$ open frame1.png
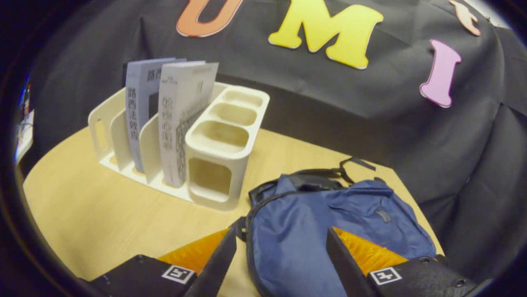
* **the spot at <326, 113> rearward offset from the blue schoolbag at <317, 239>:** 38.2 centimetres
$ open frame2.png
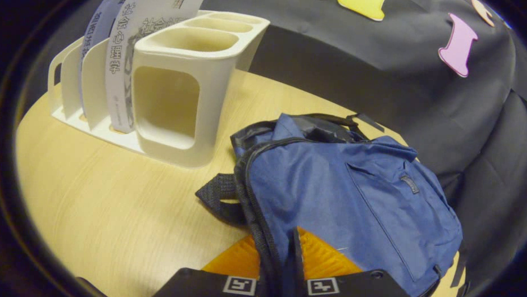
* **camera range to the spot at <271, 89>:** 50.2 centimetres
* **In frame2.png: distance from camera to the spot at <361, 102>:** 55.9 centimetres
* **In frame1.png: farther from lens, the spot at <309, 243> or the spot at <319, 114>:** the spot at <319, 114>
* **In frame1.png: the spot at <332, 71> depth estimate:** 57.0 centimetres
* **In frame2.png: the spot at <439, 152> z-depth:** 52.2 centimetres
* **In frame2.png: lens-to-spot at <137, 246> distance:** 11.5 centimetres
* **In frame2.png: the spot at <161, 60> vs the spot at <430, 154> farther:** the spot at <430, 154>
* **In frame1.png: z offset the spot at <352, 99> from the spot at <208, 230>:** 31.1 centimetres
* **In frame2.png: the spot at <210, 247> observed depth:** 14.1 centimetres
